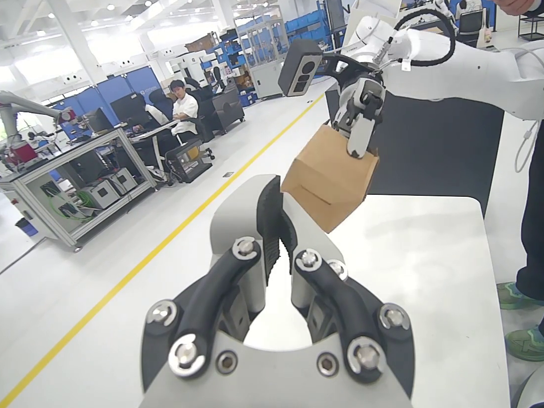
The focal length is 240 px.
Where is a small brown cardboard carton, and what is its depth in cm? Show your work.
Position in the image: (330, 182)
Edge pixels: (300, 152), (361, 202)
Size in pixels = sqrt((361 - 300)^2 + (202 - 152)^2) = 79 px
Physical size: about 8.2 cm
Distance = focal length * physical size / size in pixels = 240 * 8.2 / 79 = 24.9 cm
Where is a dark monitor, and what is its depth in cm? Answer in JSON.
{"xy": [98, 122], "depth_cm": 295.6}
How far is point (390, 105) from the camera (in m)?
1.082
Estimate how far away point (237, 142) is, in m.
3.965
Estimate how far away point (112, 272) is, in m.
2.004
